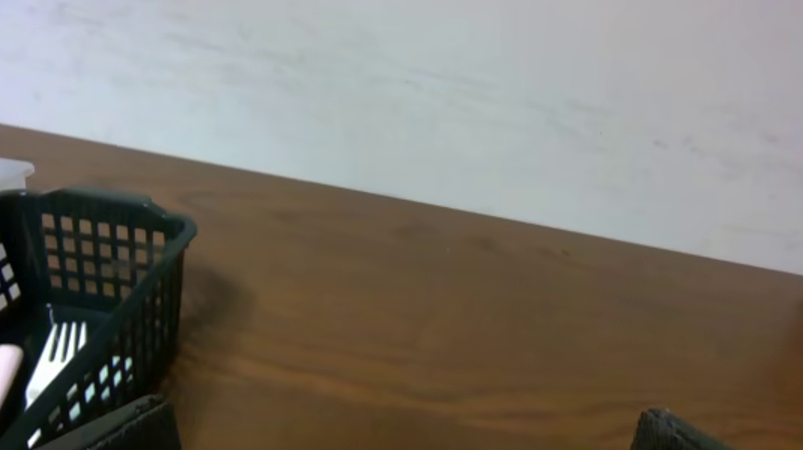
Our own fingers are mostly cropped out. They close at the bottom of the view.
<question>Where's the black basket located at [56, 257] relative to the claw, left or right?</question>
<answer>Relative to the end effector, the black basket located at [56, 257] falls on the left.</answer>
<question>the depth at the black basket located at [56, 257]? (Unit: mm)</question>
<answer>The estimated depth of the black basket located at [56, 257] from the camera is 333 mm.</answer>
